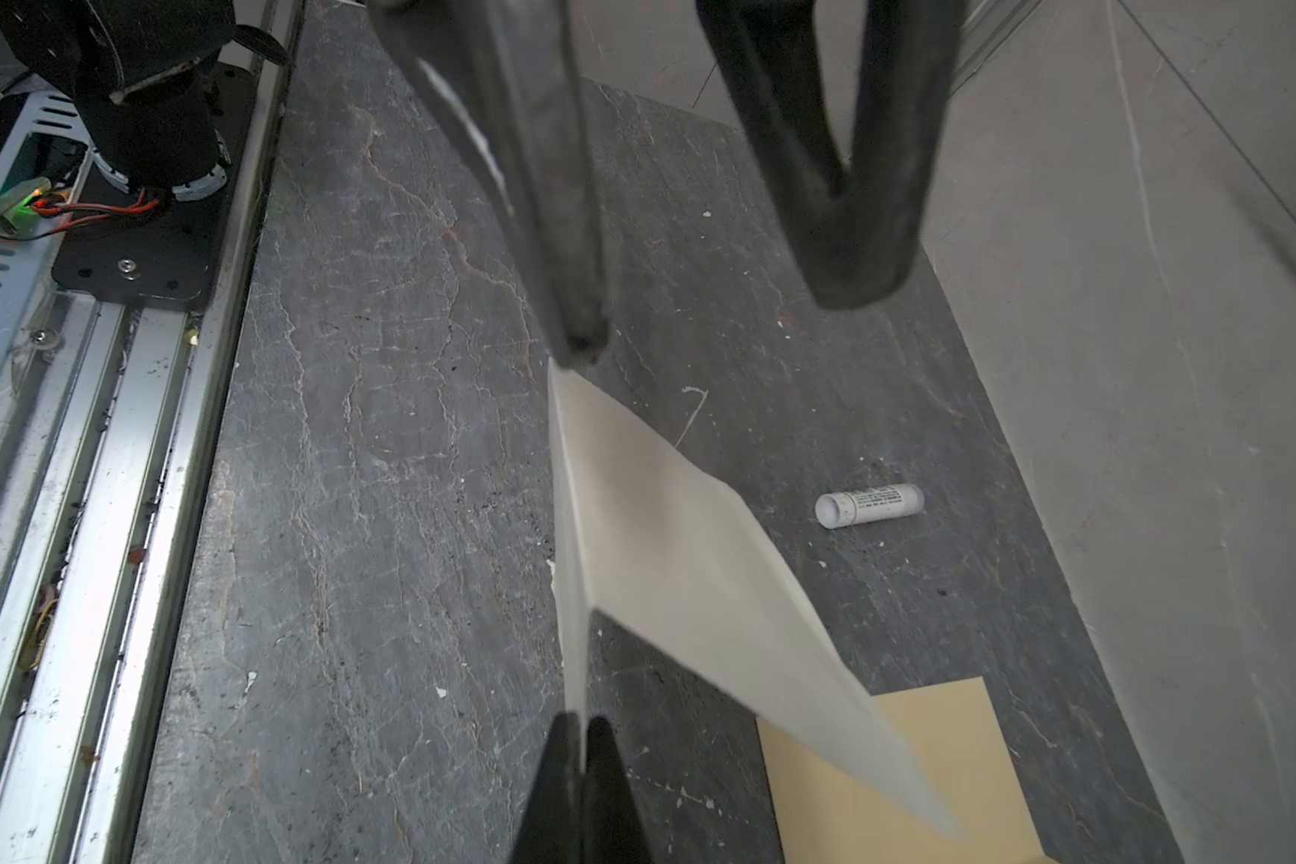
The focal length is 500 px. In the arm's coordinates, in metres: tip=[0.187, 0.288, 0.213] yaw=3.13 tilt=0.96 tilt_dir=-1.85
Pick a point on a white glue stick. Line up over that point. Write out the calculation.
White glue stick: pixel (878, 503)
Spot straight below the gripper: (441, 720)
Offset right in the image: about 0.317 m
Offset up in the image: about 0.139 m
Image right, in the arm's axes = (cos(yaw), sin(yaw)) = (cos(3.13), sin(3.13)) = (-1.000, 0.012)
Image up, in the arm's axes = (-sin(yaw), cos(yaw)) = (-0.012, -1.000)
Move = offset right * image right + offset up * image up = 0.317 * (-1.000, 0.012) + 0.139 * (-0.012, -1.000) = (-0.319, -0.135) m
Goal = tip + move = (0.187, 0.288) + (-0.319, -0.135) = (-0.132, 0.153) m
Distance to move = sqrt((-0.319)^2 + (-0.135)^2) = 0.346 m
Lined up to begin with (within 0.02 m)? 0.346 >= 0.02, so no
